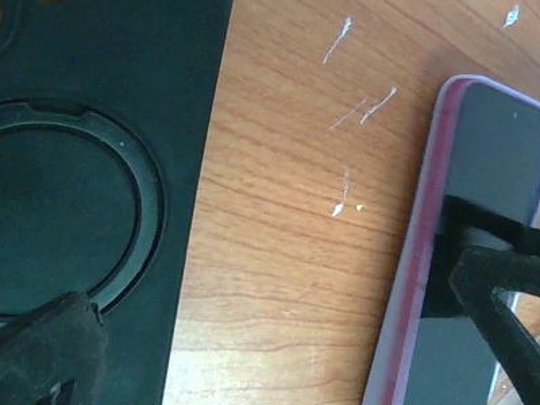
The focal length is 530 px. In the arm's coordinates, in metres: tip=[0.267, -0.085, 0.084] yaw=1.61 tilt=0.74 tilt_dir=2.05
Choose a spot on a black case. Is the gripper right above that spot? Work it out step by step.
Black case: at (50, 143)
Spot straight below the gripper: (199, 234)
Error right in the image ~ -0.035 m
Error up in the image ~ 0.029 m
Image right, in the arm's axes = (cos(yaw), sin(yaw)) = (cos(1.61), sin(1.61)) = (-0.039, 0.999)
Image up, in the arm's axes = (-sin(yaw), cos(yaw)) = (-0.999, -0.039)
Move = error right * image right + error up * image up = -0.035 * (-0.039, 0.999) + 0.029 * (-0.999, -0.039) = (-0.028, -0.036) m
Goal = tip + move = (0.267, -0.085) + (-0.028, -0.036) = (0.239, -0.121) m
Distance to move = sqrt((-0.028)**2 + (-0.036)**2) = 0.046 m
Lined up (within 0.02 m)? 0.046 >= 0.02, so no
